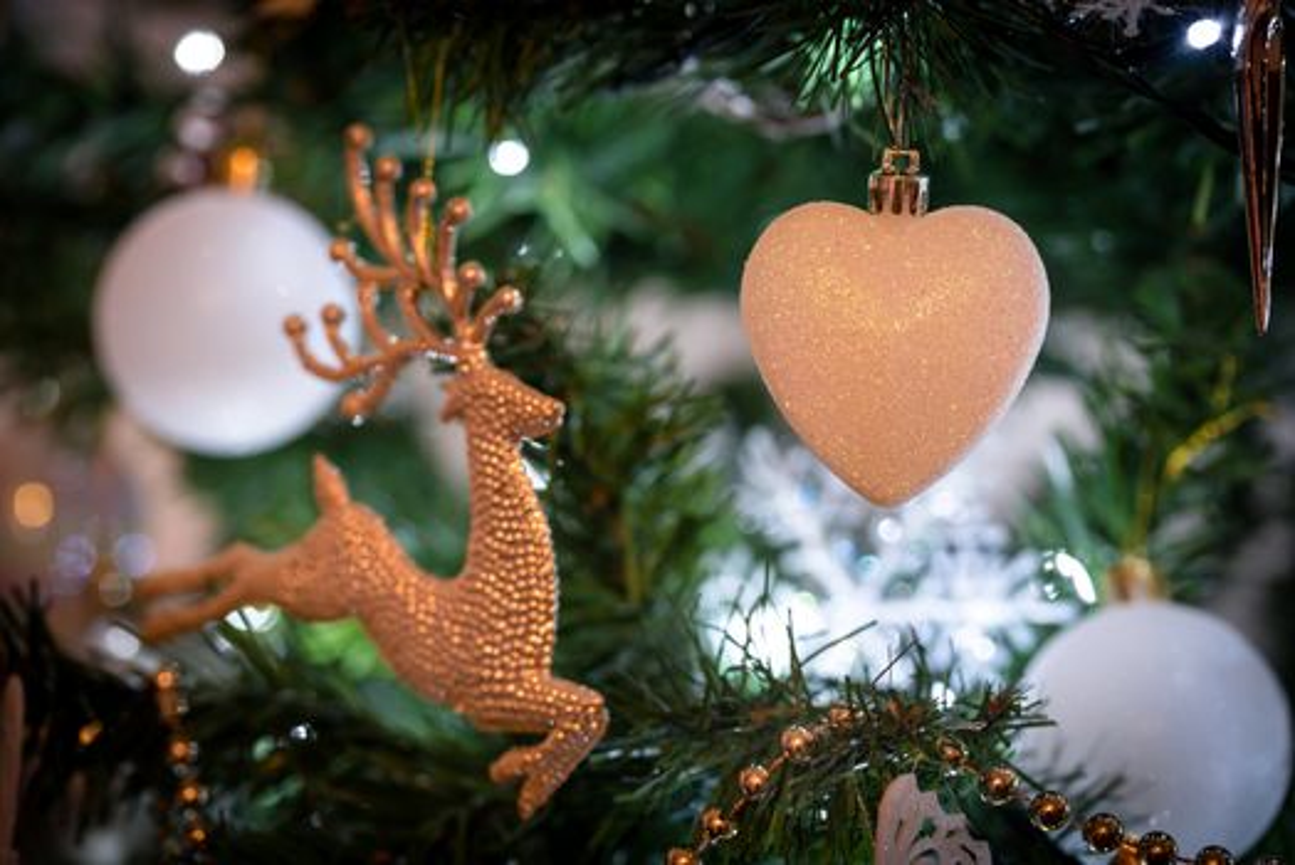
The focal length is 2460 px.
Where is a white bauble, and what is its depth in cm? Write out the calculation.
Pixel: (218, 320)
Edges: (203, 453), (231, 191)
Size in the image = √((231 − 203)² + (453 − 191)²) = 263 px
Real size ≈ 6.5 cm
Distance from the camera = focal length × real size / size in the image = 2460 × 6.5 / 263 = 60.8 cm
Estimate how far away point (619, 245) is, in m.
0.761
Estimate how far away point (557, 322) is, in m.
0.518
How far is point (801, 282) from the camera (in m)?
0.441
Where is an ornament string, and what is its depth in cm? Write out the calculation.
Pixel: (890, 95)
Edges: (883, 45), (903, 149)
Size in the image = √((903 − 883)² + (149 − 45)²) = 106 px
Real size ≈ 1.9 cm
Distance from the camera = focal length × real size / size in the image = 2460 × 1.9 / 106 = 44.1 cm
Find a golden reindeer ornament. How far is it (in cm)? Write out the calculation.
Pixel: (357, 547)
Edges: (362, 127), (525, 814)
Size in the image = √((525 − 362)² + (814 − 127)²) = 706 px
Real size ≈ 13.6 cm
Distance from the camera = focal length × real size / size in the image = 2460 × 13.6 / 706 = 47.4 cm
